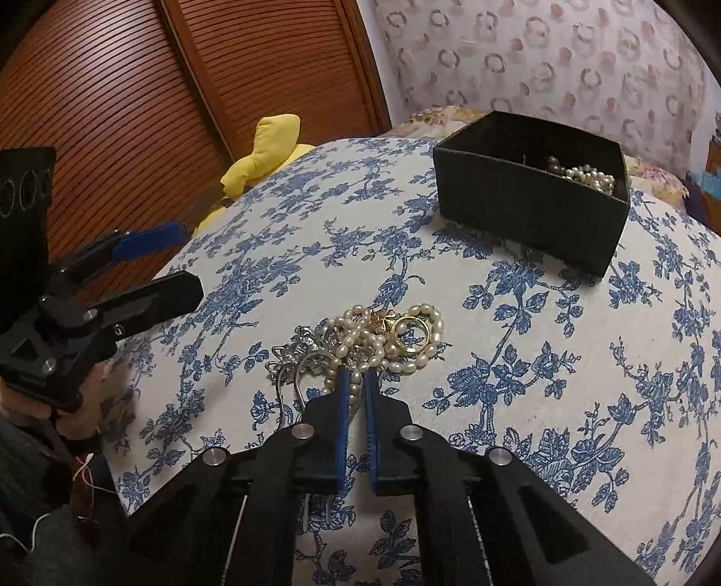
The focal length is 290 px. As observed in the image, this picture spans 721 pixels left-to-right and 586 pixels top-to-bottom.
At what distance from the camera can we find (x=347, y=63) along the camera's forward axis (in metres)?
0.913

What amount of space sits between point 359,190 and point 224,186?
0.385 m

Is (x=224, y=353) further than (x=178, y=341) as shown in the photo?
No

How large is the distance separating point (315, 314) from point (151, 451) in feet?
0.497

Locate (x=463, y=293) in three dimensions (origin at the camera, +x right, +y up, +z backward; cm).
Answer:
(5.8, 0.0, -15.5)

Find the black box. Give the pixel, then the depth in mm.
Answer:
(520, 211), 151 mm

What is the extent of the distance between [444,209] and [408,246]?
0.041 m

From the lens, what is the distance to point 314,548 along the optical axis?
0.275 feet

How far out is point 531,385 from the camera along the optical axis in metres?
0.110

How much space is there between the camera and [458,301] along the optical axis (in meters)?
0.152

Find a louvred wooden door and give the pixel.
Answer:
(127,87)

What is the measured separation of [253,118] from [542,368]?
0.945 meters

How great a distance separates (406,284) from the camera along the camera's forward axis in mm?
171

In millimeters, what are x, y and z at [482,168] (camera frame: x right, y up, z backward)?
(73, 76, -149)

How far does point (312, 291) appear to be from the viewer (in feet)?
0.613

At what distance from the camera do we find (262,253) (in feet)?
0.774

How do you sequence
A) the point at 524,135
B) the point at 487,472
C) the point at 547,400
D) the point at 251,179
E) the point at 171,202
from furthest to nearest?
the point at 171,202, the point at 251,179, the point at 524,135, the point at 547,400, the point at 487,472

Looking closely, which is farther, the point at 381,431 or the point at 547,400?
the point at 547,400

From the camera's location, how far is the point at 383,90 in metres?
1.814

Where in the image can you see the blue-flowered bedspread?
(543, 364)
